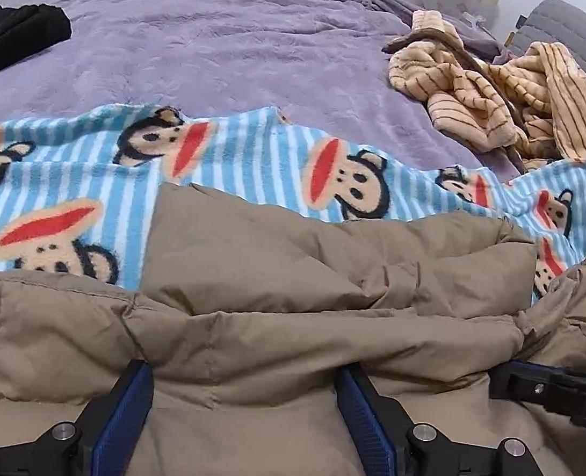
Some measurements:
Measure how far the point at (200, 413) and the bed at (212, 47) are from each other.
42.9 cm
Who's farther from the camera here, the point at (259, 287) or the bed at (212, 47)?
the bed at (212, 47)
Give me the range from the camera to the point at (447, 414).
10.8 cm
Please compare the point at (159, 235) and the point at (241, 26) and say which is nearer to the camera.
the point at (159, 235)
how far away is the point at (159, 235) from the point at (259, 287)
4.6 cm
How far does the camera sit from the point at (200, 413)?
9.5 cm
